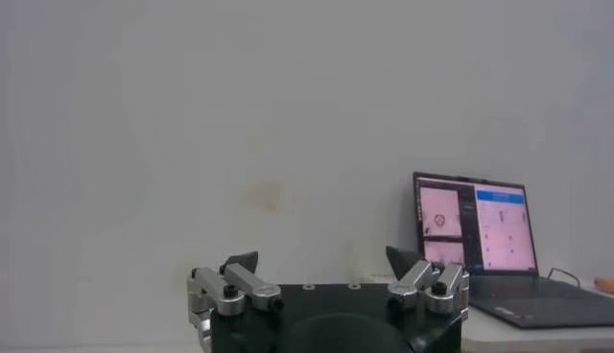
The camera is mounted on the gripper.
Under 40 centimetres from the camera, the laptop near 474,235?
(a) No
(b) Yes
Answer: a
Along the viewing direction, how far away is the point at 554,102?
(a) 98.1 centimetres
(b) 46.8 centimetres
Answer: a
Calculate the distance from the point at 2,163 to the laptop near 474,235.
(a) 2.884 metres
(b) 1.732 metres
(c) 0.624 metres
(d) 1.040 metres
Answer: d
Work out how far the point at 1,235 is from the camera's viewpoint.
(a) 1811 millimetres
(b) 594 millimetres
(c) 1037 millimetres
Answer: b
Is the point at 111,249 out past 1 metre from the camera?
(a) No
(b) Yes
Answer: a
